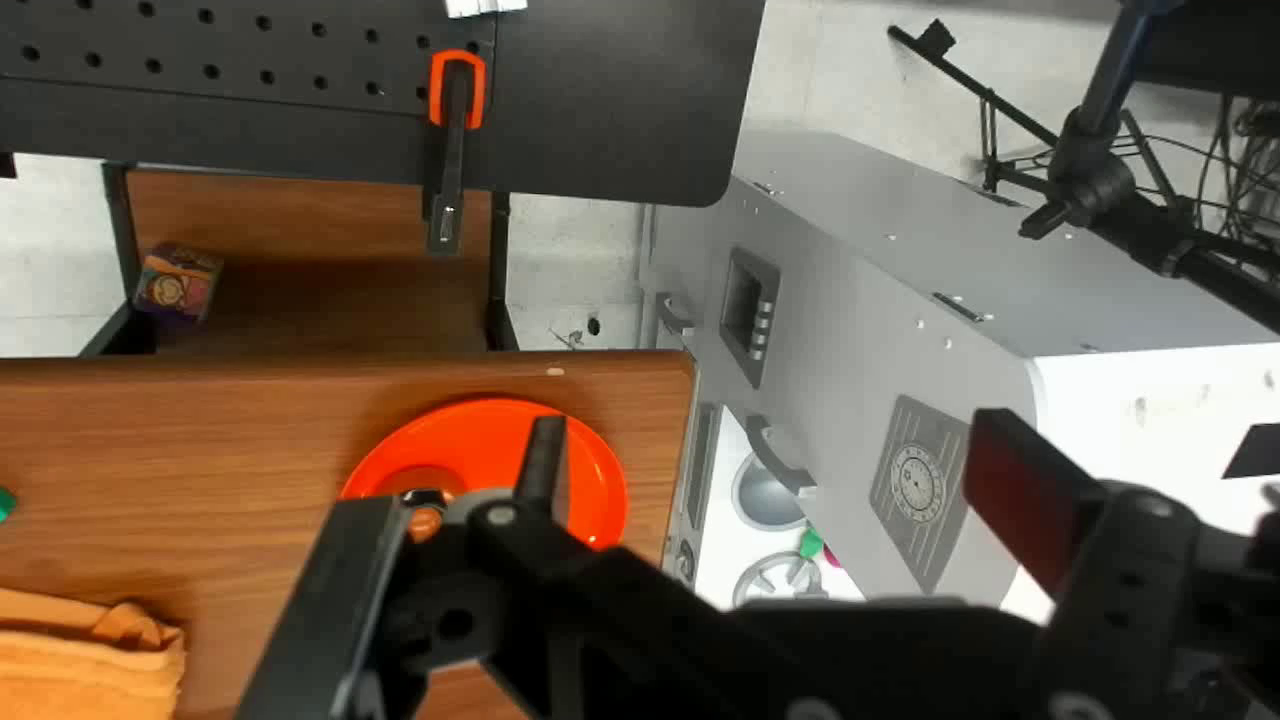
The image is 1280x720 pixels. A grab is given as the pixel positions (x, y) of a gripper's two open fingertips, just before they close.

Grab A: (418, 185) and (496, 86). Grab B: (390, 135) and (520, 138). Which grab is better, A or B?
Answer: B

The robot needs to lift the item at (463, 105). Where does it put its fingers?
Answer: [[413, 145], [481, 154]]

